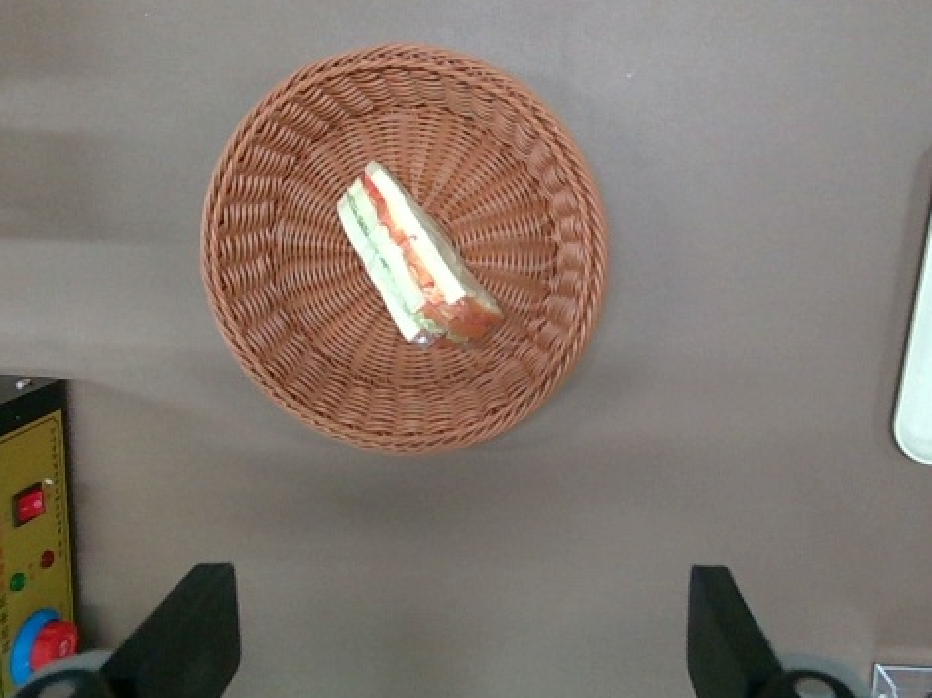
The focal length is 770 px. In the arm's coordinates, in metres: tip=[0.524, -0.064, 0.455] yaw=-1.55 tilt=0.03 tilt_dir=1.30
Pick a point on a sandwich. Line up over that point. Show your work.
Sandwich: pixel (431, 296)
Where the gripper would land: (525, 310)
Gap right in the picture ≈ -0.057 m
Gap up in the picture ≈ 0.024 m
Picture right, in the arm's axes = (cos(yaw), sin(yaw)) = (cos(-1.55), sin(-1.55)) = (0.021, -1.000)
Picture up, in the arm's axes = (-sin(yaw), cos(yaw)) = (1.000, 0.021)
Move = gap right × picture right + gap up × picture up = -0.057 × (0.021, -1.000) + 0.024 × (1.000, 0.021) = (0.023, 0.058) m
Target = tip + move = (0.524, -0.064) + (0.023, 0.058) = (0.547, -0.006) m
Distance to move = √(0.023² + 0.058²) = 0.062 m
Already lined up (within 0.02 m)? 0.062 ≥ 0.02, so no
